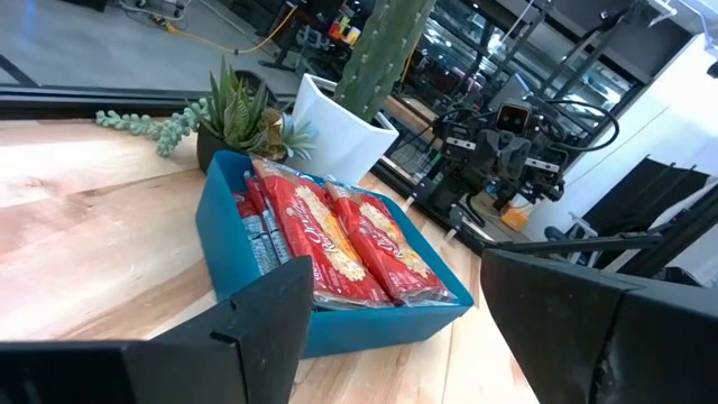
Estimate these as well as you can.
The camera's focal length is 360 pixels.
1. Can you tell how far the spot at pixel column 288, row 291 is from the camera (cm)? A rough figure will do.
Approx. 9cm.
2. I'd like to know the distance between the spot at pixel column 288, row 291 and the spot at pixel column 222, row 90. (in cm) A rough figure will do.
Approx. 33cm.
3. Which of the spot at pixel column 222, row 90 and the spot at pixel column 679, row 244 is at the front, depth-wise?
The spot at pixel column 222, row 90.
